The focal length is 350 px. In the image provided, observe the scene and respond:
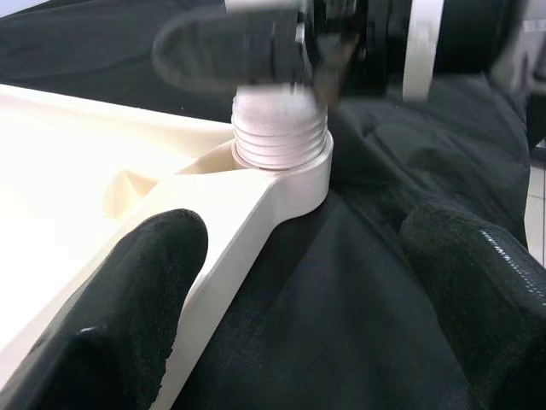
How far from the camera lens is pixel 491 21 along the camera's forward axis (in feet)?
0.371

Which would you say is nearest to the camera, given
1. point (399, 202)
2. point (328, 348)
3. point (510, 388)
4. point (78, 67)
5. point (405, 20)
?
point (510, 388)

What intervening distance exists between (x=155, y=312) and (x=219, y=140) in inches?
6.15

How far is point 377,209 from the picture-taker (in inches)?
8.47

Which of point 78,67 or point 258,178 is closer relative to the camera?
point 258,178

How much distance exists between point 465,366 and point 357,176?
171mm

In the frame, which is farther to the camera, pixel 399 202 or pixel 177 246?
pixel 399 202

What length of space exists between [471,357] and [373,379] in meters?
0.087

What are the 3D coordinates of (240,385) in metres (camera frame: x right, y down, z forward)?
(-0.015, 0.078, 0.148)

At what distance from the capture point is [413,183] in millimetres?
230

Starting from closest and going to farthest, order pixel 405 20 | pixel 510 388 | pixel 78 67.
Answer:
1. pixel 510 388
2. pixel 405 20
3. pixel 78 67

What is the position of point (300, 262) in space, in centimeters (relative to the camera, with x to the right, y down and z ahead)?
(1.4, 3.2, 19.0)

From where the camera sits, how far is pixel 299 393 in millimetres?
144

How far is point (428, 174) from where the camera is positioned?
23.4cm

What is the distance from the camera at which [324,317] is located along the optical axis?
0.167m

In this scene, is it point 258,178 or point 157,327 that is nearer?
point 157,327

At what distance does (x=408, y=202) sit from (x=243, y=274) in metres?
0.114

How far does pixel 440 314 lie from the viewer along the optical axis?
83 millimetres

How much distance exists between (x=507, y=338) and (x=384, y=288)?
0.387 ft

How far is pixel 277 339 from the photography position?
0.528 feet

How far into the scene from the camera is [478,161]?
24.1cm

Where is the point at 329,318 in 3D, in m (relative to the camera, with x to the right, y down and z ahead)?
(0.026, 0.055, 0.167)

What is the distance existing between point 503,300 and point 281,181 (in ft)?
0.436
